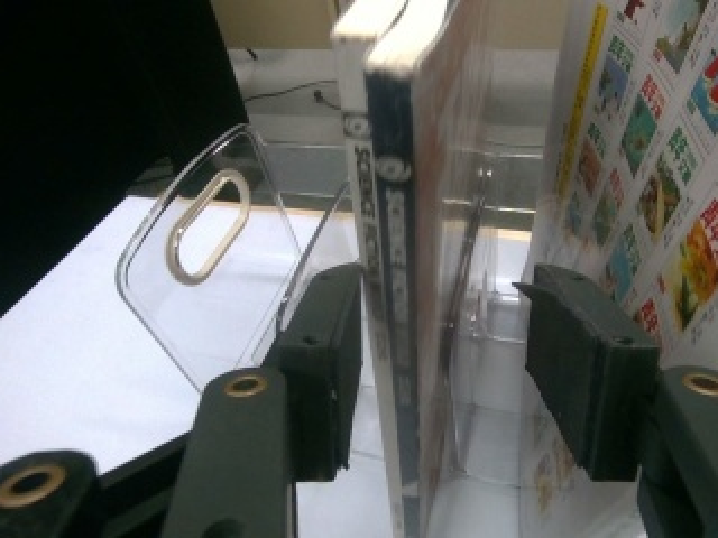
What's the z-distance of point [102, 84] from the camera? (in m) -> 1.40 m
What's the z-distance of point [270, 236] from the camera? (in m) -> 0.36 m
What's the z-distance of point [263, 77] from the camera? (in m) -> 2.30 m
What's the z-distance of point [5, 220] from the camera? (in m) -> 1.24 m
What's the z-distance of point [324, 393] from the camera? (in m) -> 0.07 m
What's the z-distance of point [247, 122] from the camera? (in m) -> 1.44 m
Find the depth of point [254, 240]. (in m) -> 0.34 m
